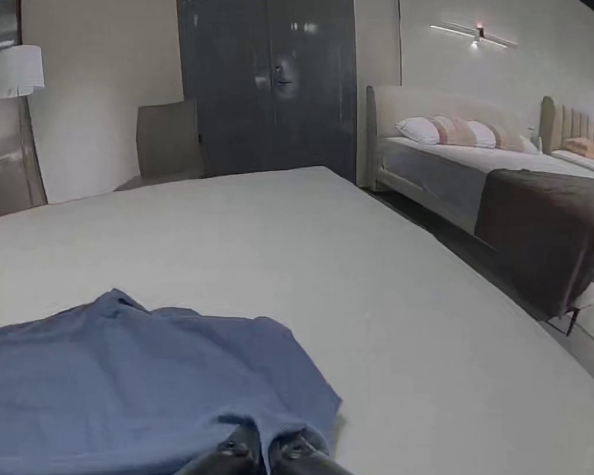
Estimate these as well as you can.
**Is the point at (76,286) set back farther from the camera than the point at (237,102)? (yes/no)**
No

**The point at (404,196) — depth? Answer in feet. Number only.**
8.6

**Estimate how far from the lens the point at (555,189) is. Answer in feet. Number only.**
4.0

